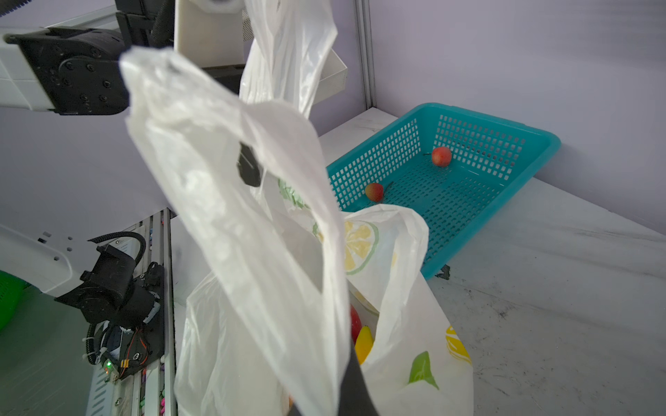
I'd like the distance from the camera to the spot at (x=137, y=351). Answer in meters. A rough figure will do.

0.39m.

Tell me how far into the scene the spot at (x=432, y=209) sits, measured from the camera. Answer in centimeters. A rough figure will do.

46cm.

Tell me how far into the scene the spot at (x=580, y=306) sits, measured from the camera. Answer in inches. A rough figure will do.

12in.

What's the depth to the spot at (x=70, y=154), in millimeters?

523mm.

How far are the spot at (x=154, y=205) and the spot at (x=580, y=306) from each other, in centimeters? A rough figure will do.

90cm.

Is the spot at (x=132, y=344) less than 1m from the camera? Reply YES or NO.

YES.

